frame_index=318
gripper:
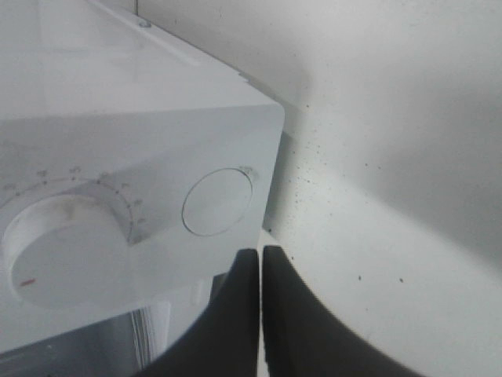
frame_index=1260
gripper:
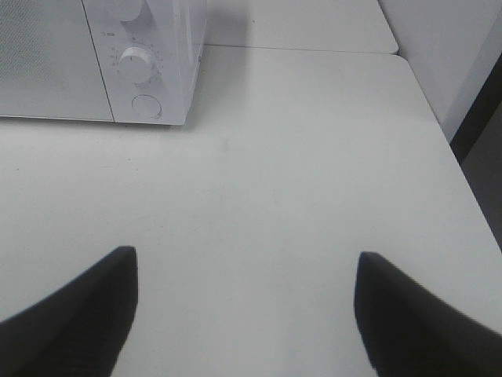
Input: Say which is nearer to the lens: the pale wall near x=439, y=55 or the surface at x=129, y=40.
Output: The surface at x=129, y=40.
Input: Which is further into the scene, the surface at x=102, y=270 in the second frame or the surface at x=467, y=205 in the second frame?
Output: The surface at x=467, y=205 in the second frame.
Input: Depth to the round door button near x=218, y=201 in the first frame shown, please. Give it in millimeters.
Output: 167 millimetres.
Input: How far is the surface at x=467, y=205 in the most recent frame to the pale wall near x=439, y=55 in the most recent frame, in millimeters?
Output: 233 millimetres.
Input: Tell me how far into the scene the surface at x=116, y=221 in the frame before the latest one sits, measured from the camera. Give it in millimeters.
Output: 138 millimetres.
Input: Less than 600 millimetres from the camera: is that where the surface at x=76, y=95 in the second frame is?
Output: Yes.
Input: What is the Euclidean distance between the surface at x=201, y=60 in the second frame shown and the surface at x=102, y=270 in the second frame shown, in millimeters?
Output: 573 millimetres.
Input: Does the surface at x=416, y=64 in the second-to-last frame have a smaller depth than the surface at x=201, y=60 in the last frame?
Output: Yes.
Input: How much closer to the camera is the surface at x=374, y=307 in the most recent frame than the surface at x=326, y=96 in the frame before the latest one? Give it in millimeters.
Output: 61 millimetres.
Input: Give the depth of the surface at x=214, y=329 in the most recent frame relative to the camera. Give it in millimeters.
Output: 346 millimetres.
